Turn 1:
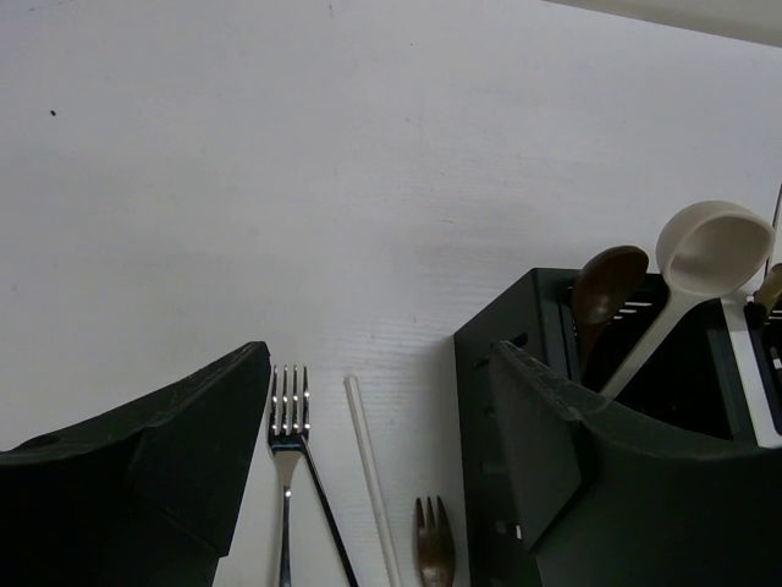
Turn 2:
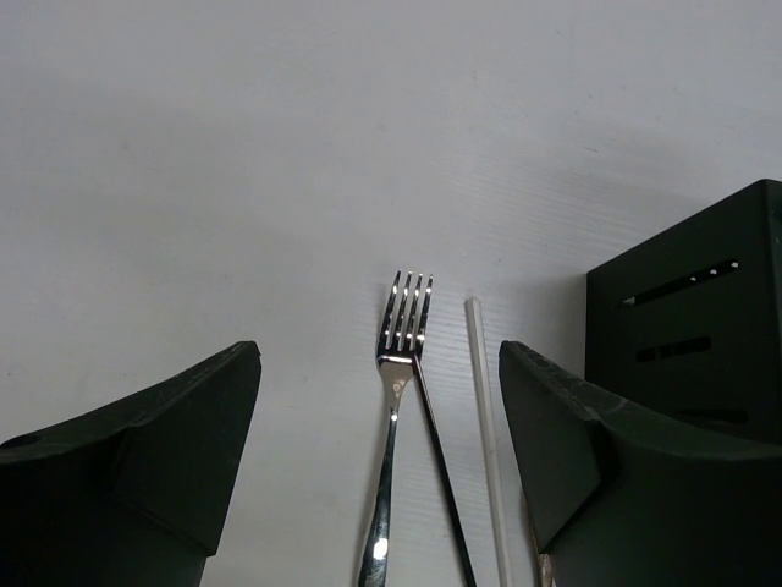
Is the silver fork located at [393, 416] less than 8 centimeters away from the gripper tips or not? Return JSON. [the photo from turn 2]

{"result": false}

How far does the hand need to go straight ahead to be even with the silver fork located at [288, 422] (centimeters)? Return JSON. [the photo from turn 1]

{"result_cm": 5.2}

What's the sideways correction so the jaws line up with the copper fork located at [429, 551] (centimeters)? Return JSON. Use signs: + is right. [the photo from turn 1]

{"right_cm": 2.8}

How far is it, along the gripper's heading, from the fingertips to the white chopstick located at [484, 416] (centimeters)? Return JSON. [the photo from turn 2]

{"result_cm": 3.9}

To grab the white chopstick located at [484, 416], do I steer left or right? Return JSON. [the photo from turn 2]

{"result": "right"}

